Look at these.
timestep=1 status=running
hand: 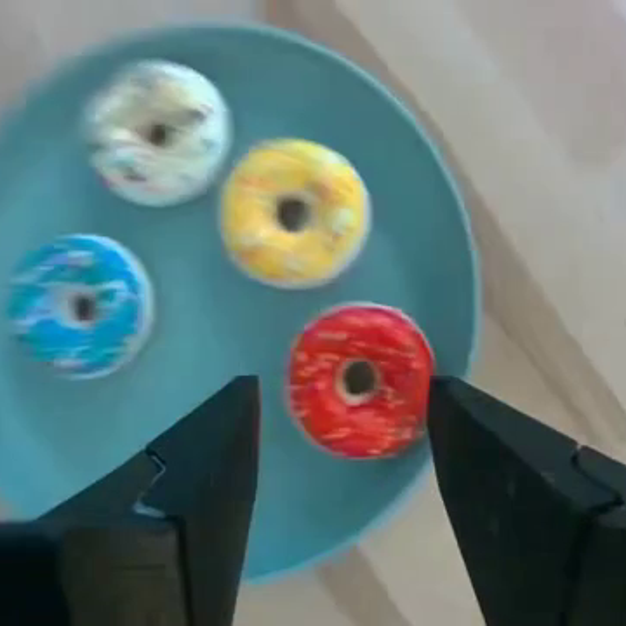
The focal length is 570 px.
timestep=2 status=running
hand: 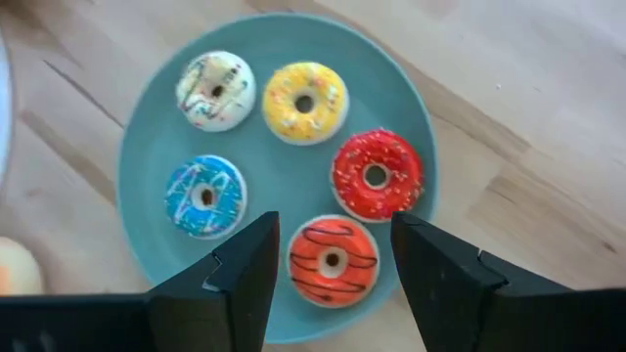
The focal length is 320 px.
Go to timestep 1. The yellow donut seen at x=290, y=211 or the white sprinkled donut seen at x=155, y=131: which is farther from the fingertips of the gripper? the white sprinkled donut
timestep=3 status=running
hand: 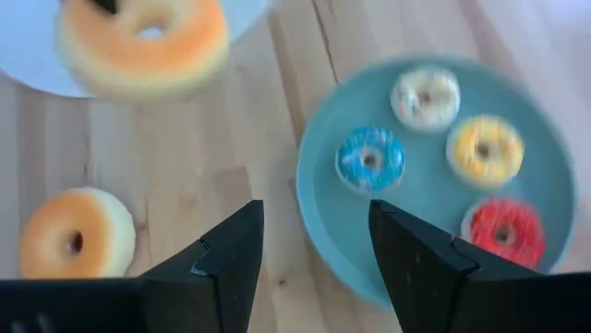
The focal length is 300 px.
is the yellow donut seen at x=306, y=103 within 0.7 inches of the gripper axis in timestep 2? no
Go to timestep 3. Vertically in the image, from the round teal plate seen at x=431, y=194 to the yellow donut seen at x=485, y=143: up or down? up
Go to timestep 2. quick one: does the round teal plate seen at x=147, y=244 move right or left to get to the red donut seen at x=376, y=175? right
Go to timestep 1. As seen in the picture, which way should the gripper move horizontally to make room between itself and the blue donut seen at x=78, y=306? right
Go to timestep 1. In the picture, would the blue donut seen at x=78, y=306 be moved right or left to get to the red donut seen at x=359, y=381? right
